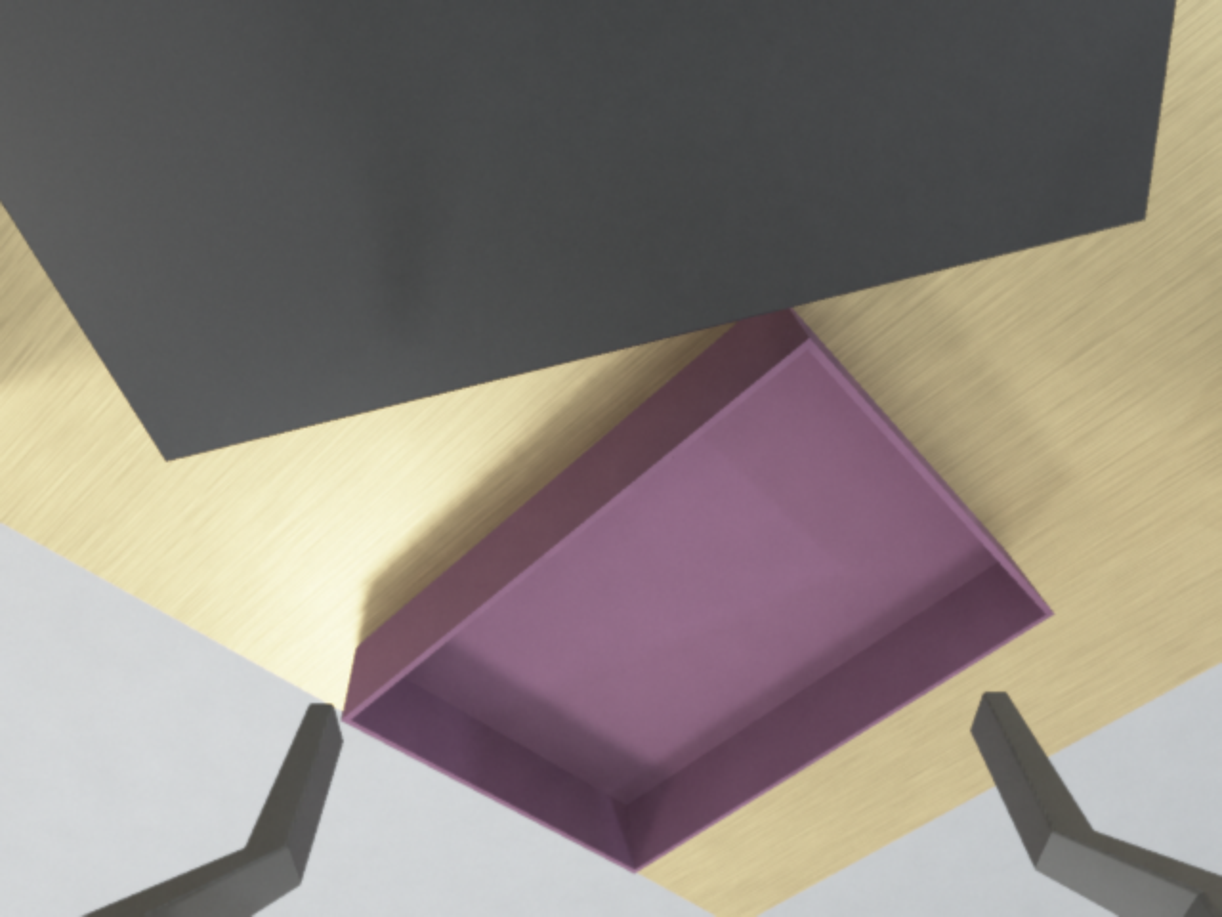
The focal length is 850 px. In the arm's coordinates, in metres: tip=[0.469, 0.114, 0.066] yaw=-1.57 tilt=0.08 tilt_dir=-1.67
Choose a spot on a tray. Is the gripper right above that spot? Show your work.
Tray: at (695, 606)
Spot straight below the gripper: (598, 387)
Offset right in the image ≈ 0.032 m
Offset up in the image ≈ -0.082 m
Image right, in the arm's axes = (cos(yaw), sin(yaw)) = (cos(-1.57), sin(-1.57)) = (0.001, -1.000)
Image up, in the arm's axes = (-sin(yaw), cos(yaw)) = (1.000, 0.001)
Move = offset right × image right + offset up × image up = 0.032 × (0.001, -1.000) + (-0.082) × (1.000, 0.001) = (-0.082, -0.032) m
New position = tip + move = (0.469, 0.114) + (-0.082, -0.032) = (0.387, 0.082) m
Length of the move = √((-0.082)² + (-0.032)²) = 0.088 m
Lined up (within 0.02 m)? 0.088 ≥ 0.02, so no
